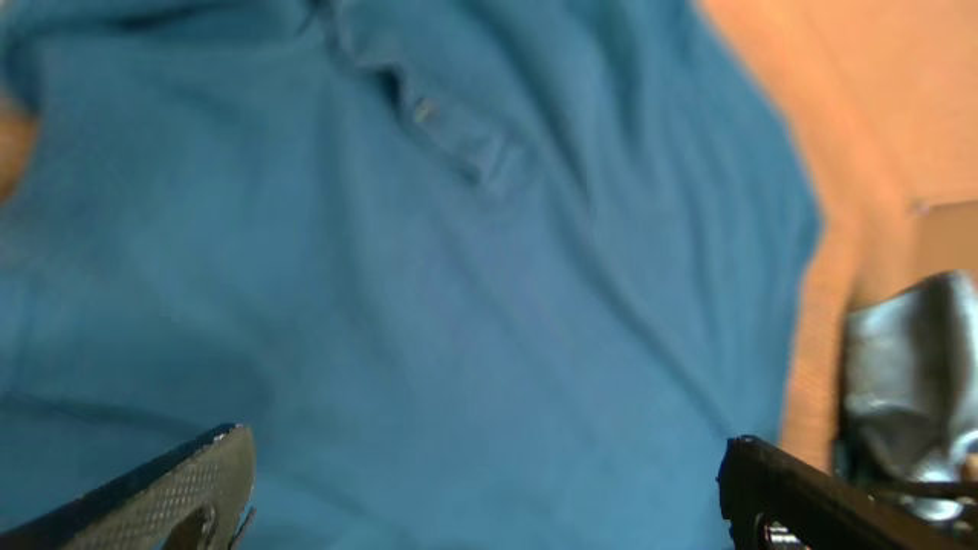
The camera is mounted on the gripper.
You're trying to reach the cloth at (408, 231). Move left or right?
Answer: left
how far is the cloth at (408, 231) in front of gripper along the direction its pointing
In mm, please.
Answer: 159
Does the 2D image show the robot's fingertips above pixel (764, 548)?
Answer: yes
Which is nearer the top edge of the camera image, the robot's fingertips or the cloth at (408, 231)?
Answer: the cloth at (408, 231)
